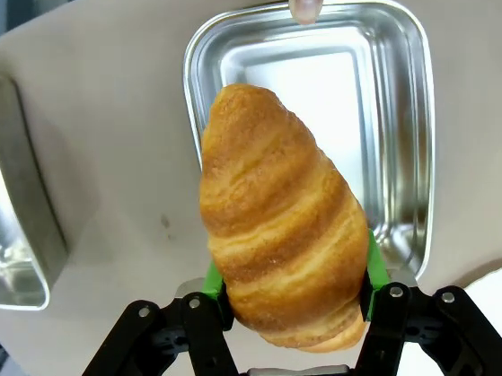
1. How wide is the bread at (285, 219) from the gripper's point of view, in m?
0.06 m
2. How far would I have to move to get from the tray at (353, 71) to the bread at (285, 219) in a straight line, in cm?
14 cm
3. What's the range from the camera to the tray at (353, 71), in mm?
205 mm
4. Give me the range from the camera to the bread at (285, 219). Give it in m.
0.10 m
